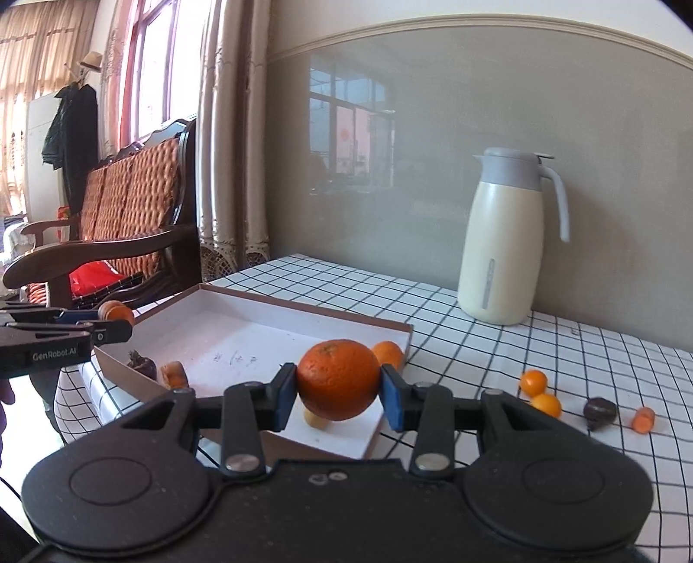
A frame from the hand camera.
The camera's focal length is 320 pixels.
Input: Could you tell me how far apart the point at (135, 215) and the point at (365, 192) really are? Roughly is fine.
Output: 35 inches
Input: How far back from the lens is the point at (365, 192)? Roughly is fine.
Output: 27 inches
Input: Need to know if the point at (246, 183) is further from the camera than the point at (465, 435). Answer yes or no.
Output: yes
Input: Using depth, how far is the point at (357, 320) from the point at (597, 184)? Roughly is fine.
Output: 19 inches
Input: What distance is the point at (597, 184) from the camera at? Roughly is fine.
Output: 16 inches
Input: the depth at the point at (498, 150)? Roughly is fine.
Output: 16 inches
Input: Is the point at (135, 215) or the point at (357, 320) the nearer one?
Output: the point at (357, 320)
